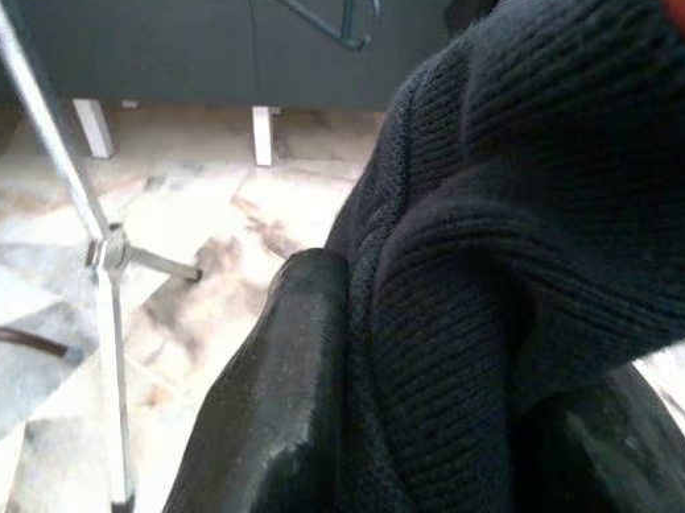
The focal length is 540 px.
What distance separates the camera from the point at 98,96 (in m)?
1.030

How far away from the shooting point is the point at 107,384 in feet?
2.263

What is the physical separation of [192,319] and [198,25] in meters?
0.511

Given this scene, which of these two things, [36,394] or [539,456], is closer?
[539,456]

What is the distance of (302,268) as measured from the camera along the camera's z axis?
0.263 feet

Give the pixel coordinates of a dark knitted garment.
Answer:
(570, 199)

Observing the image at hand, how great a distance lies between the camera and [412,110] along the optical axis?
74mm

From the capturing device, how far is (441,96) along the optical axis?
68mm

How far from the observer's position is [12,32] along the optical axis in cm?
46.3

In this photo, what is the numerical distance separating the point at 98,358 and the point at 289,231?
41.1 centimetres

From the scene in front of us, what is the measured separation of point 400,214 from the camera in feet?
0.237

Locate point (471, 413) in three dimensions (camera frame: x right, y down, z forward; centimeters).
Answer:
(1.4, 1.7, 5.7)

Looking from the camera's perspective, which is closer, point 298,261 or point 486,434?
point 486,434

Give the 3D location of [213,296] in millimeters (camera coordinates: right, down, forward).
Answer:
(-229, 72, 975)

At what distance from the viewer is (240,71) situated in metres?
0.994

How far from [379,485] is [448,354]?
0.057 ft

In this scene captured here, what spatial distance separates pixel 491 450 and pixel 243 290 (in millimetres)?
949

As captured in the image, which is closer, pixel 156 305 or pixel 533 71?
pixel 533 71
